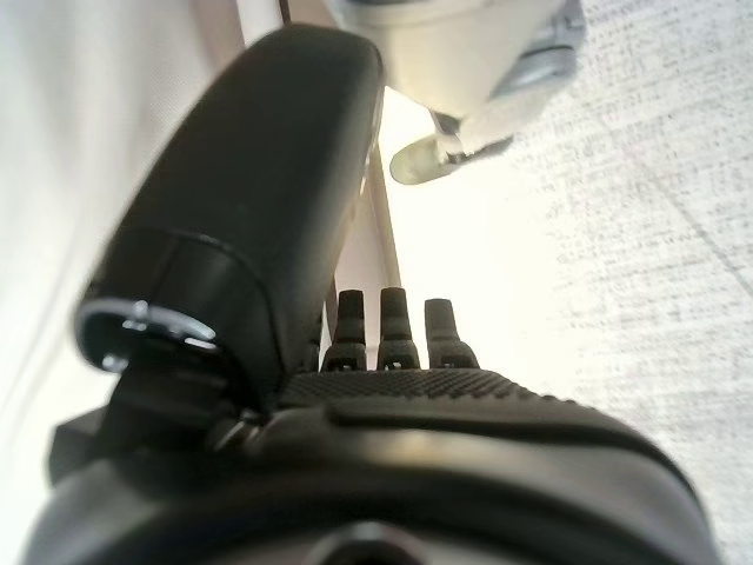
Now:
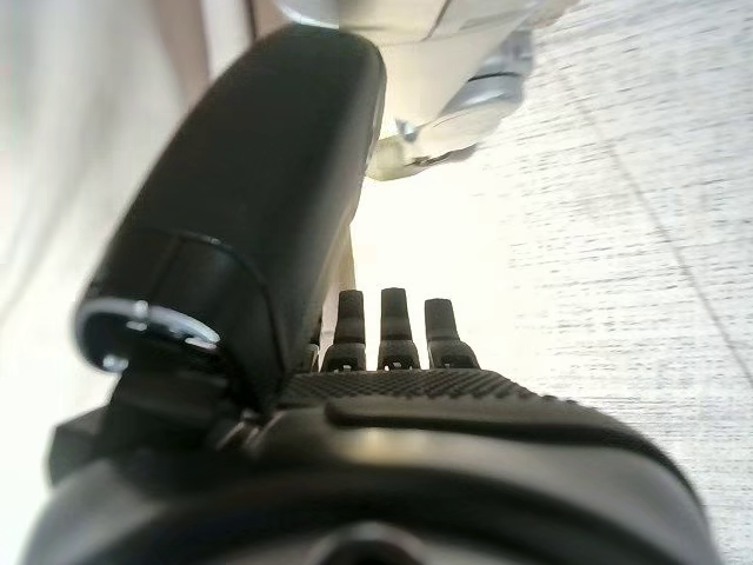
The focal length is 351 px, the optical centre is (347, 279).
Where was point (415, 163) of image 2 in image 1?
[451, 161]
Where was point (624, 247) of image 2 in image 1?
[684, 229]
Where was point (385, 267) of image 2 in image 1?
[422, 272]
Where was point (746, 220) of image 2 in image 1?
out of view
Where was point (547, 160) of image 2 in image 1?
[593, 145]
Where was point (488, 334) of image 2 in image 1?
[542, 335]
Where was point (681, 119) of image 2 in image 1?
[732, 90]
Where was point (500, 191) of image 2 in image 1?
[543, 181]
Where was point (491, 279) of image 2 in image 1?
[540, 275]
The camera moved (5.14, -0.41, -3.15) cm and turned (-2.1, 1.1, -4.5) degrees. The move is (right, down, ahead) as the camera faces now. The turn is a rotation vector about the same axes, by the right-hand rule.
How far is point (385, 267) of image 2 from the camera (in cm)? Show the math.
In image 1: (422, 272)
Lens distortion: small
With the camera's turn undone = (422, 272) rotated by (2.1, -1.1, 4.5) degrees = (416, 265)
Shift in x = 416 - 385 = 31 px
Pixels from centre = 416 - 347 = 69 px
Depth = (focal length × move right - pixels from centre × move ahead) / shift = (351 × 5.14 - 69 × (-3.15)) / 31 = (1804.14 - (-217.35)) / 31 = 2021.49 / 31 = 65.2 cm
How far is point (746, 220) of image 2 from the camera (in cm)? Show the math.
In image 1: out of view, so can't triangulate
Estimated depth ≈ 47.5 cm
